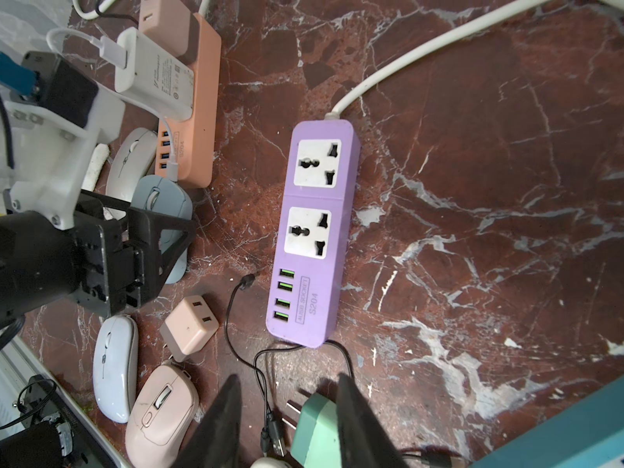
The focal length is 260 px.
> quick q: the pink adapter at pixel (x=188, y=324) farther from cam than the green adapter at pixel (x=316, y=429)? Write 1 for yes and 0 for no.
1
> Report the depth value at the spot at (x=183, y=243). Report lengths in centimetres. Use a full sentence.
Measured from the camera, the spot at (x=183, y=243) is 23.1 cm away.
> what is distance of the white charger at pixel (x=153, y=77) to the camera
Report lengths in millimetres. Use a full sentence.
The white charger at pixel (x=153, y=77) appears at a camera distance of 207 mm.
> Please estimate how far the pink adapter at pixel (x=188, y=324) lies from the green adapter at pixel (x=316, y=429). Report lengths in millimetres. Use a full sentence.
The distance of the pink adapter at pixel (x=188, y=324) from the green adapter at pixel (x=316, y=429) is about 138 mm.
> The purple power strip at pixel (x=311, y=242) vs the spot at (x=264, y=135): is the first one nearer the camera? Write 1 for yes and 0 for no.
1
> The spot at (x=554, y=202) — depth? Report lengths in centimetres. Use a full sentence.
The spot at (x=554, y=202) lies at roughly 18.2 cm from the camera.
